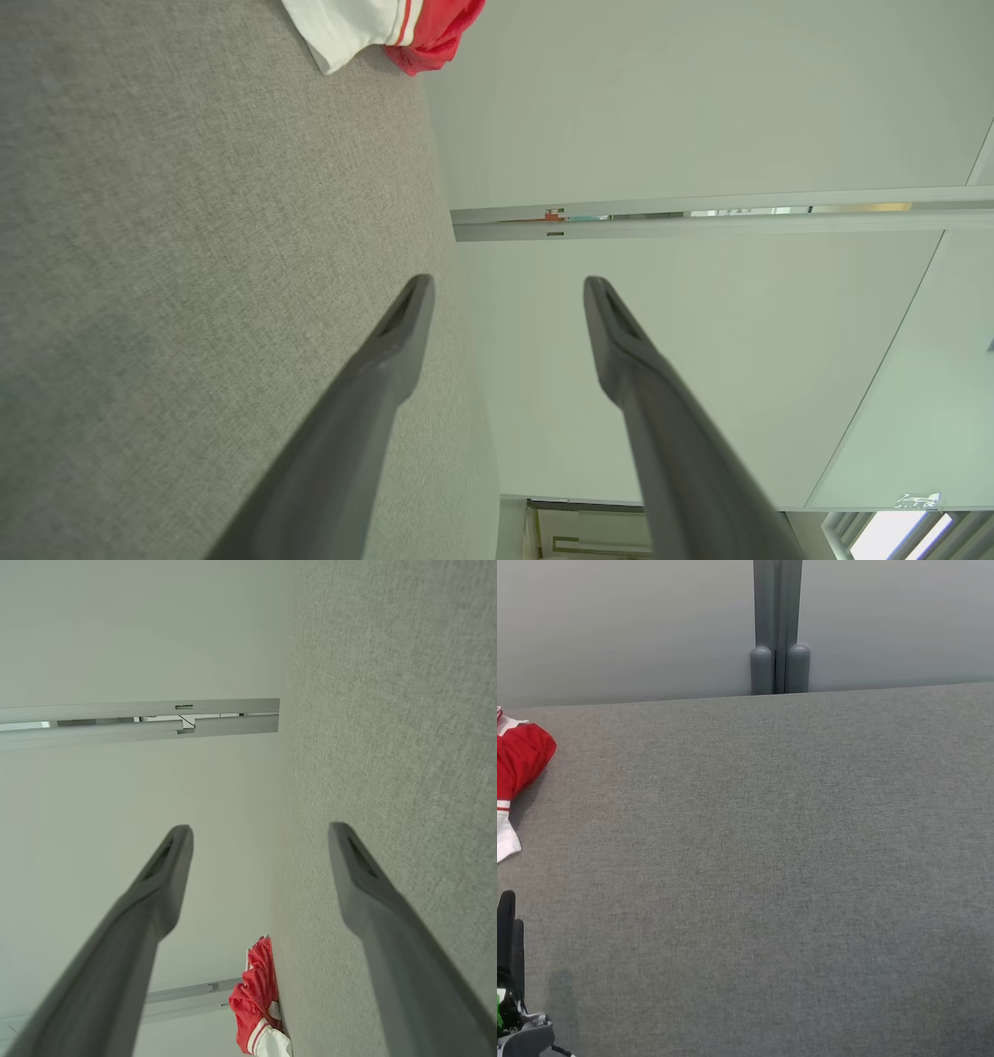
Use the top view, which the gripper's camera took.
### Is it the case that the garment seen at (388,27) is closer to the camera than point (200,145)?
nope

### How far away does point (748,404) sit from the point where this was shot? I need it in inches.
about 34.6 inches

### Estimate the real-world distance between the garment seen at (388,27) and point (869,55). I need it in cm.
about 74.0 centimeters

